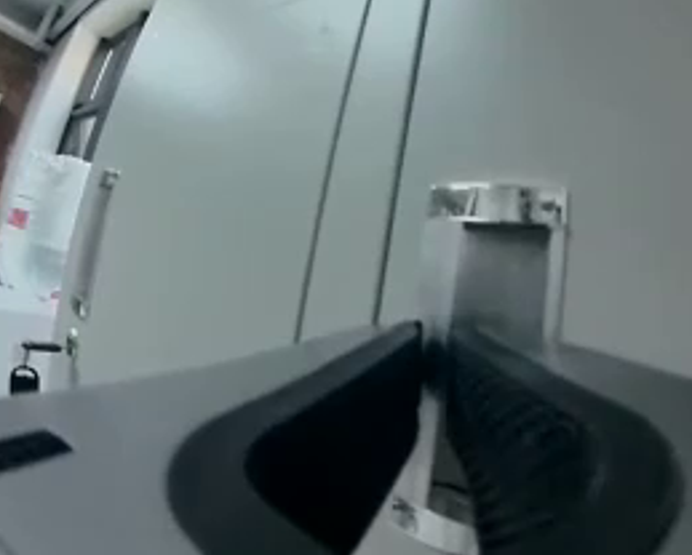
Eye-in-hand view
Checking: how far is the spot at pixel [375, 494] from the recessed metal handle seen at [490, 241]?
7.6 cm
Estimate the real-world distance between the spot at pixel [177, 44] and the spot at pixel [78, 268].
18.6 cm
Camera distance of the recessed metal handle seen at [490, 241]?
11.5 cm
